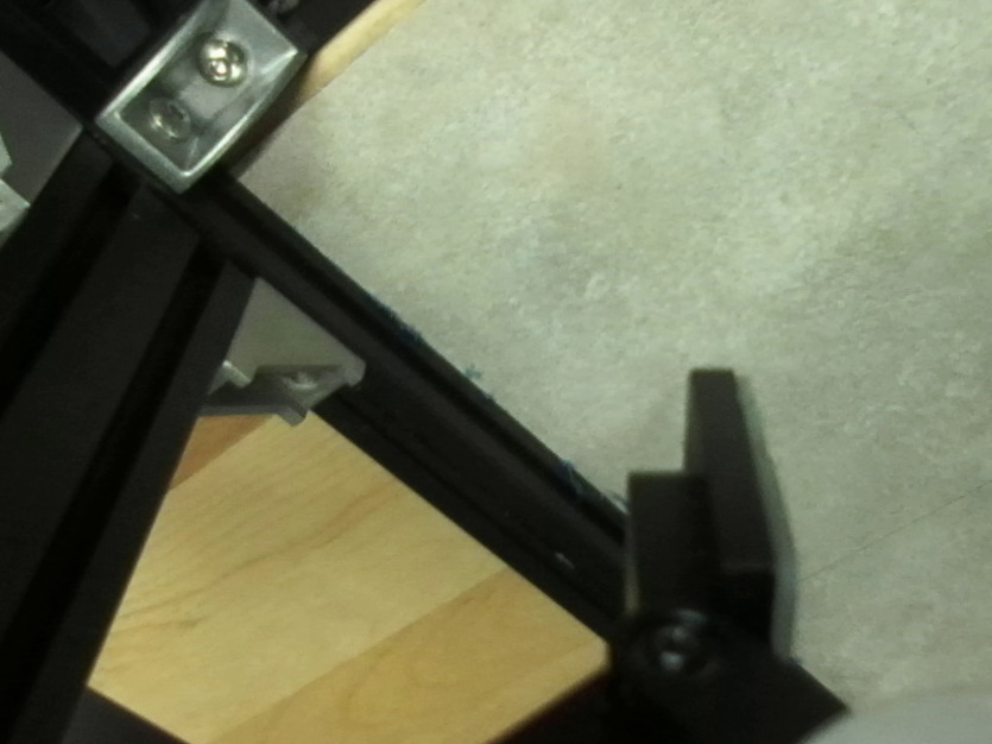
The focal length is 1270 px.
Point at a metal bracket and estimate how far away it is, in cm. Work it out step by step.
Position in the image: (219, 68)
Edge pixels: (138, 159), (267, 16)
Size in the image = √((267 − 138)² + (159 − 16)²) = 193 px
Physical size ≈ 3.4 cm
Distance = focal length × physical size / size in the image = 1270 × 3.4 / 193 = 22.4 cm
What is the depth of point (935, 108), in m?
0.239
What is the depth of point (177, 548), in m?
0.317
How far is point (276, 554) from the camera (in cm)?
31.8
